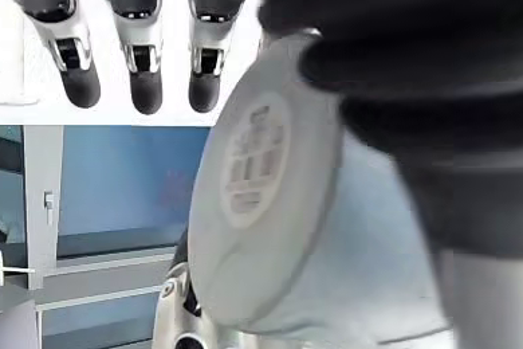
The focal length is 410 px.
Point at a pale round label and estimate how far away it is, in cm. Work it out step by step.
Pixel: (256, 152)
Edges: (242, 227), (269, 93)
Apparent size = √((269 − 242)² + (227 − 93)²) = 137 px
Real size ≈ 4.3 cm
Depth = focal length × real size / apparent size = 410 × 4.3 / 137 = 12.9 cm
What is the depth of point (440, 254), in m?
0.073
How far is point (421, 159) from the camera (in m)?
0.064
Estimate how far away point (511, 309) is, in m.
0.068
